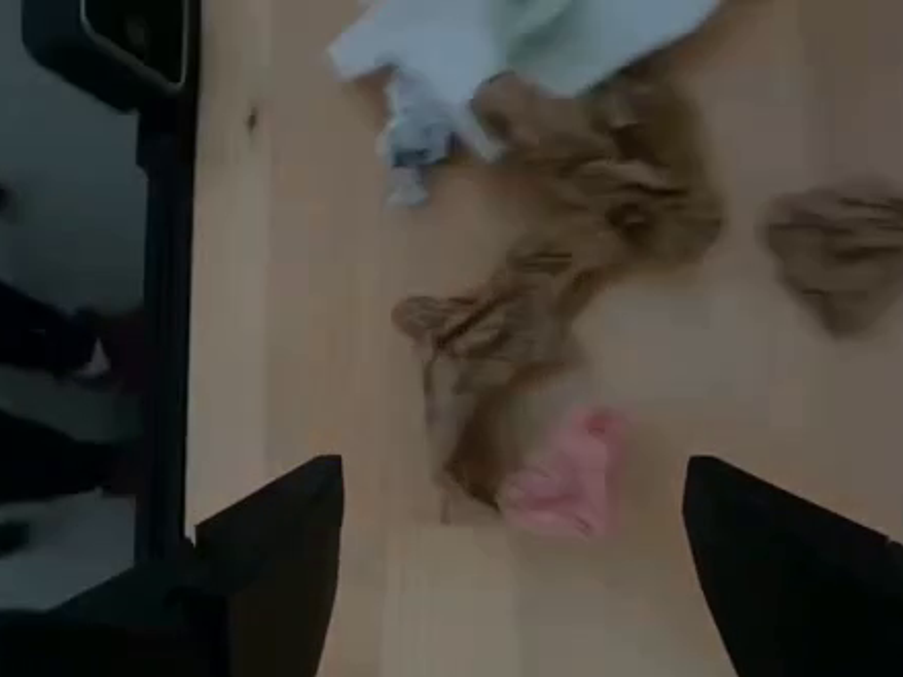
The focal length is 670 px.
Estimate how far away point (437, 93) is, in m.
0.203
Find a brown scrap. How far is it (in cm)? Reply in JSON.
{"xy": [490, 352], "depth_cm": 20.3}
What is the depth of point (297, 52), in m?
0.236
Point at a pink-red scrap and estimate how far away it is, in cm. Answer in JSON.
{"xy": [570, 478], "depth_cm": 18.4}
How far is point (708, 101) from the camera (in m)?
0.193
